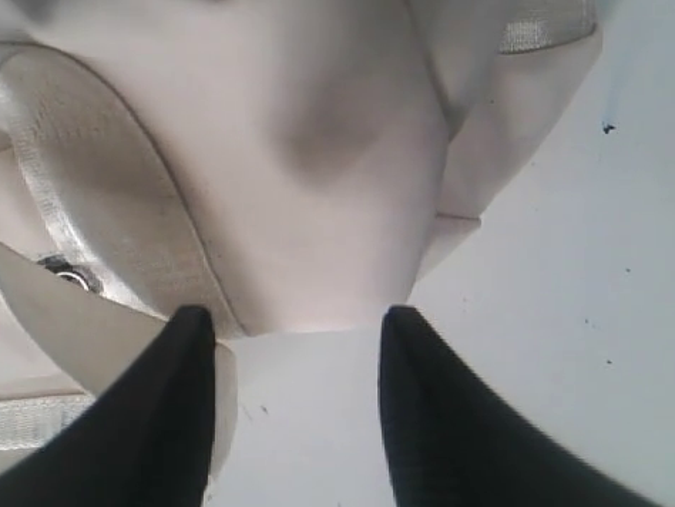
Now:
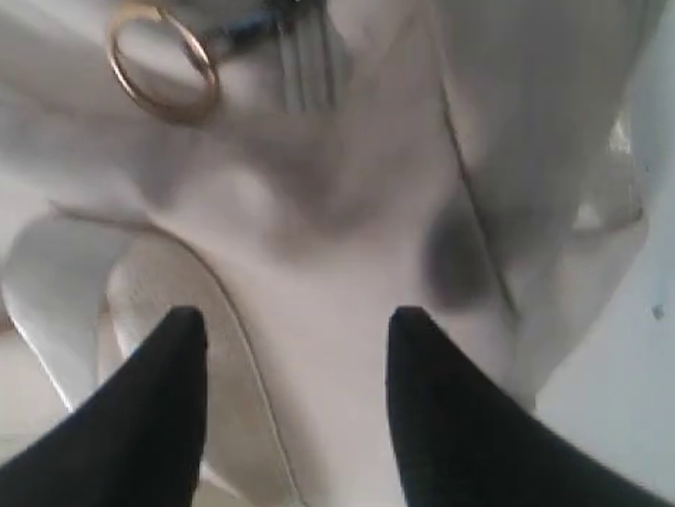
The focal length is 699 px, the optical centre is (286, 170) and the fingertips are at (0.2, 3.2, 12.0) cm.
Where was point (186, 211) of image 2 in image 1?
[71, 24]
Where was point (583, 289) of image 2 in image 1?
[530, 108]
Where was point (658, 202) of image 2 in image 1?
[614, 16]
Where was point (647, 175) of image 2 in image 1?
out of view
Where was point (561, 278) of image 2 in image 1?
[507, 97]
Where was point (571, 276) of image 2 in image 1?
[517, 94]
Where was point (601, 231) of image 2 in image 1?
[551, 47]
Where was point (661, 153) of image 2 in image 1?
out of view
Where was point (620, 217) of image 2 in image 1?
[572, 32]
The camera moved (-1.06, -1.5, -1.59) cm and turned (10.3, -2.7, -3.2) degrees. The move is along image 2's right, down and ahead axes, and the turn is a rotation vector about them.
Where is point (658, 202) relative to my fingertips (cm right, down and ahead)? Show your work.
Match in image 1: (614, 16)
Lens distortion: small
Without the rotation = (614, 16) rotated by (-10.3, 2.7, 3.2) degrees = (652, 161)
Shift in y = 161 − 202 = -41 px
Pixels from centre = 161 − 170 = -9 px
Depth = (focal length × move down − pixels from centre × move ahead) / shift = (699 × (-1.5) − (-9) × (-1.59)) / (-41) = (-1048.5 − 14.31) / (-41) = -1062.81 / (-41) = 25.9 cm
Right of the camera ≈ 13.6 cm
Down from the camera ≈ 1.2 cm
Offset = (right, down, depth) − fingertips = (13.6, 1.2, 25.9) − (0.2, 3.2, 12.0) = (13.4, -2.0, 13.9) cm
Would the fingertips close on that exact spot? no
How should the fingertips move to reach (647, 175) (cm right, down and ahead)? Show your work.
Match in image 1: out of view, so can't triangulate
Depth ≈ 25.2 cm
Right of the camera ≈ 12.8 cm
Down from the camera ≈ 0.2 cm
Offset = (right, down, depth) − fingertips = (12.8, 0.2, 25.2) − (0.2, 3.2, 12.0) = (12.6, -3.0, 13.2) cm
Would the fingertips close on that exact spot? no
